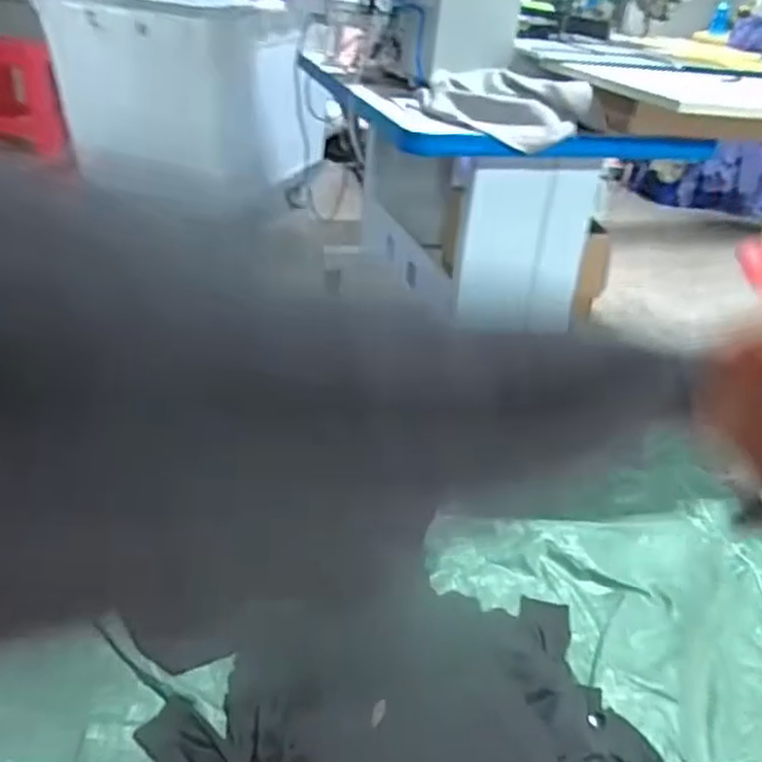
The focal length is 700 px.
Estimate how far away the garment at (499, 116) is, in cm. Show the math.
Endpoints: (417, 93), (603, 123)
Actual size ≈ 34.2 cm
Apparent size = sqrt((603 - 417)^2 + (123 - 93)^2) = 188 px
Distance from the camera = focal length * actual size / apparent size = 700 * 34.2 / 188 = 127.3 cm
